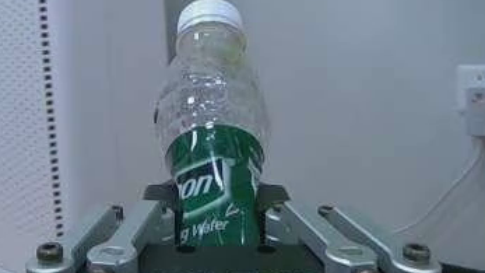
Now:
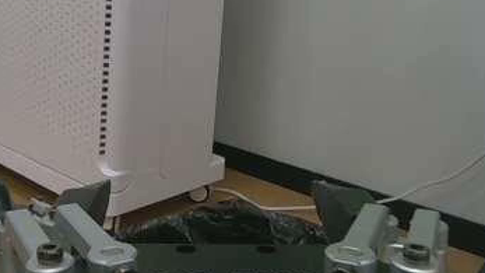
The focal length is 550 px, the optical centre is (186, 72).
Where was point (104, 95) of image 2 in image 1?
[55, 183]
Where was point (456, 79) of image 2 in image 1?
[405, 123]
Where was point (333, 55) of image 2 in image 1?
[285, 112]
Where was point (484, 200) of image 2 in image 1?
[452, 241]
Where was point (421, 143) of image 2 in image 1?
[383, 190]
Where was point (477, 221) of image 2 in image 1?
[449, 264]
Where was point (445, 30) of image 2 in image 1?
[387, 76]
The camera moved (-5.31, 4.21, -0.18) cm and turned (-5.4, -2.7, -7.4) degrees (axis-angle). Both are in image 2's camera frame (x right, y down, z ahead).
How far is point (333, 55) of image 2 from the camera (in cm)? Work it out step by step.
Match in image 1: (285, 112)
Lens distortion: small
Without the rotation = (285, 112) rotated by (5.4, 2.7, 7.4) degrees = (309, 75)
Shift in x = 309 - 333 = -24 px
Pixels from centre = 309 - 186 = 123 px
Depth = (focal length * move right - pixels from centre * move ahead) / shift = (550 * (-5.31) - 123 * (-0.18)) / (-24) = (-2920.5 - (-22.14)) / (-24) = -2898.36 / (-24) = 120.8 cm
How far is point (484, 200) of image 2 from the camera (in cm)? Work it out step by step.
Match in image 1: (452, 241)
Lens distortion: small
Without the rotation = (452, 241) rotated by (5.4, 2.7, 7.4) degrees = (456, 223)
Shift in x = 456 - 484 = -28 px
Pixels from centre = 456 - 186 = 270 px
Depth = (focal length * move right - pixels from centre * move ahead) / shift = (550 * (-5.31) - 270 * (-0.18)) / (-28) = (-2920.5 - (-48.6)) / (-28) = -2871.9 / (-28) = 102.6 cm
